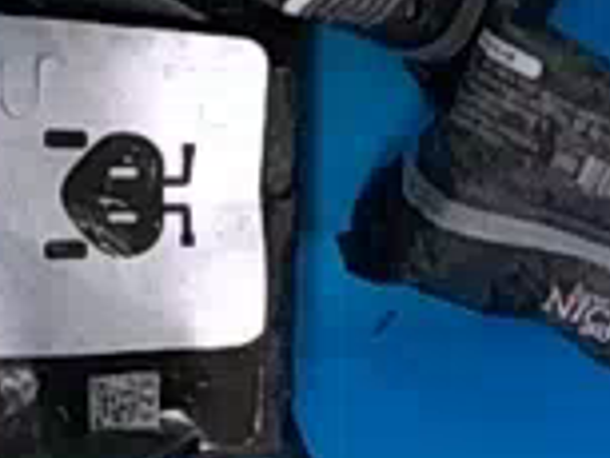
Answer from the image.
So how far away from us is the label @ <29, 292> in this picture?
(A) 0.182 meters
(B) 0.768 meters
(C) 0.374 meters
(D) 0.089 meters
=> A
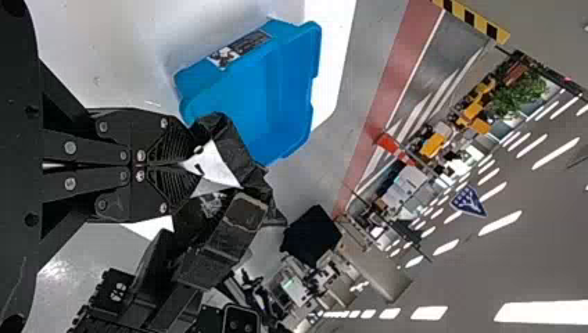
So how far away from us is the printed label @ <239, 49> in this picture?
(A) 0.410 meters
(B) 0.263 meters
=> A
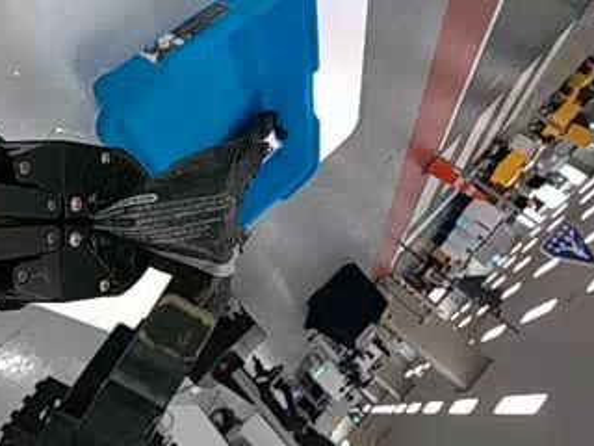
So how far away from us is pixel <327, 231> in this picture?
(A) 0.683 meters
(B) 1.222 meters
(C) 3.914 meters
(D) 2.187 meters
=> C
